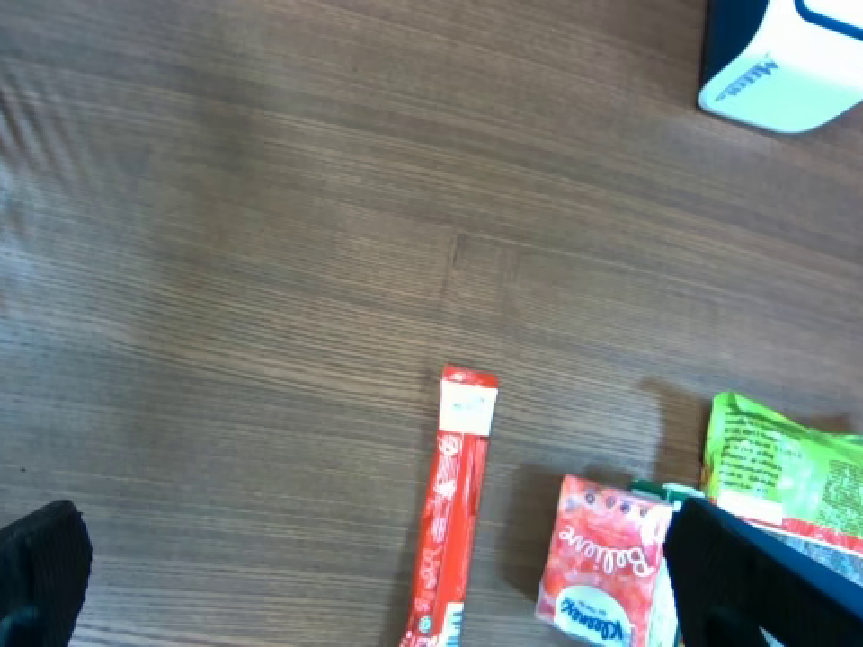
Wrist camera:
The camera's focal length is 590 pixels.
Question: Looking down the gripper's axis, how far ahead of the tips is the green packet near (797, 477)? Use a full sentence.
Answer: Ignoring sideways offset, the green packet near (797, 477) is ahead of the fingertips along the gripper's pointing direction by 178mm.

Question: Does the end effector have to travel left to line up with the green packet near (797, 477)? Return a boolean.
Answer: false

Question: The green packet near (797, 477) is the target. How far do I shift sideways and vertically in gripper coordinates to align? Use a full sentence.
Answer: In the gripper's own frame, pointing the fingers straight at the green packet near (797, 477) calls for a shift of 230mm right and 143mm down.

